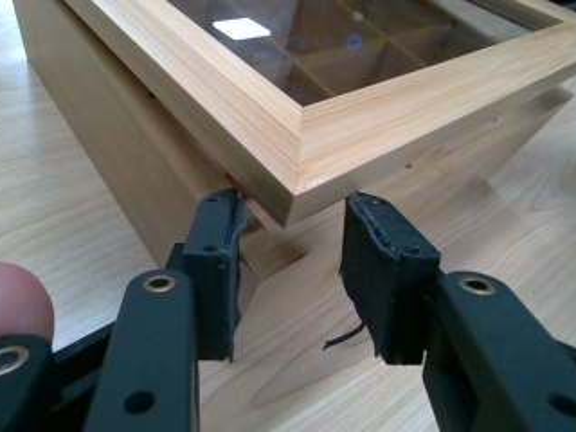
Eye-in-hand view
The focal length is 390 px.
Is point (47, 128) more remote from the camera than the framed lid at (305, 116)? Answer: yes
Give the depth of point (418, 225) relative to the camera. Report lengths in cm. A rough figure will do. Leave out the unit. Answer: 24
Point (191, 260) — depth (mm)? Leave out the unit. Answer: 71
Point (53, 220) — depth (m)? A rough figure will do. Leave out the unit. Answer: 0.18
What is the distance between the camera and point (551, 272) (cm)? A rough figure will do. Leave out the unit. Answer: 26
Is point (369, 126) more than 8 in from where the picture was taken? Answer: no
